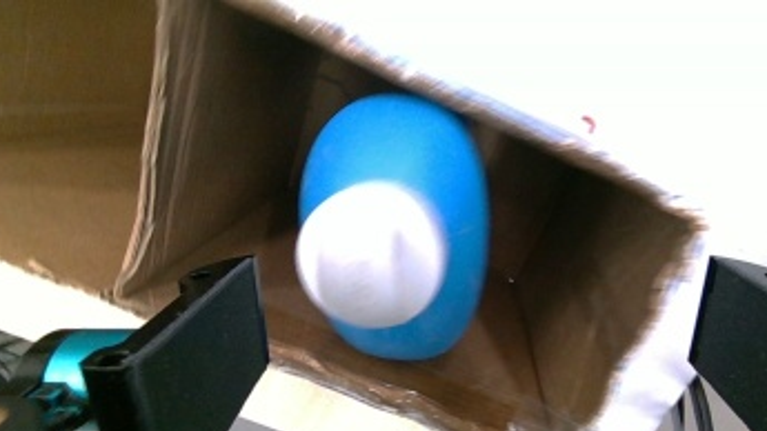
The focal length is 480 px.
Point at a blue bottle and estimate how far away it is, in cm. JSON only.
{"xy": [392, 247], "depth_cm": 9.9}
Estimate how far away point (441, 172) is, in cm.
12.1
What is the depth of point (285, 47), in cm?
21.4
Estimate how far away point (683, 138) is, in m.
0.28
